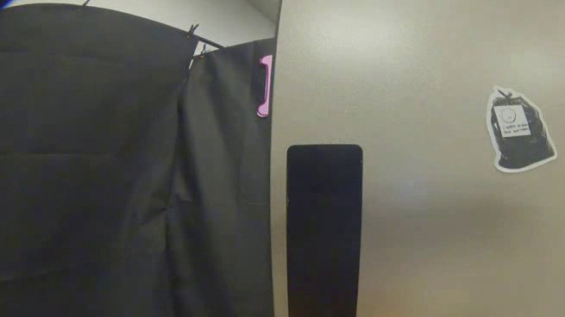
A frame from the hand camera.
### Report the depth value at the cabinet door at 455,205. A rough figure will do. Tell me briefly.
11 cm, roughly.

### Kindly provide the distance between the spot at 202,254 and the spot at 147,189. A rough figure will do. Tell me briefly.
~39 cm

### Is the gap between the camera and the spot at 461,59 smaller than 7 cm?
No.

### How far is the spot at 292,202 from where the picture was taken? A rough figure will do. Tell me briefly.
Somewhere near 10 cm.

